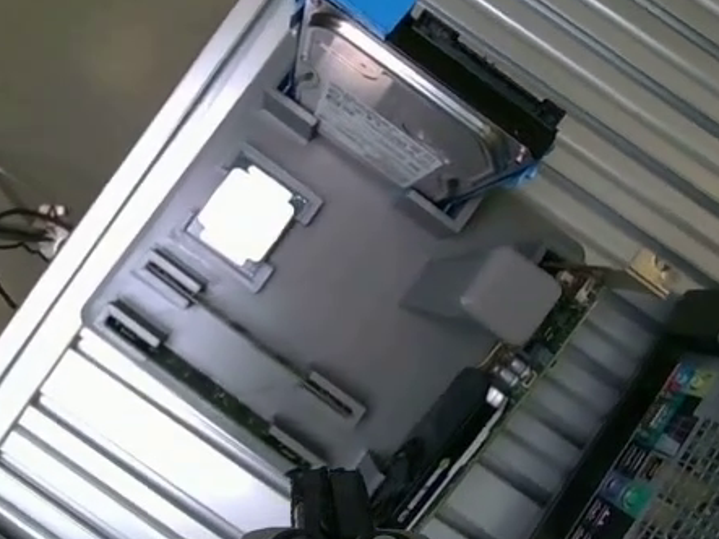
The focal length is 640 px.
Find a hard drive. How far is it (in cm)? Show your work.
Pixel: (409, 99)
Opposite edges: (302, 20), (516, 176)
Size in the image = √((516 − 302)² + (176 − 20)²) = 265 px
Actual size ≈ 10.1 cm
Depth = focal length × actual size / size in the image = 640 × 10.1 / 265 = 24.4 cm
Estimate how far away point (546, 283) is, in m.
0.23
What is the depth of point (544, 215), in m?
0.38
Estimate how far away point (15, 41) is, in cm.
124.7
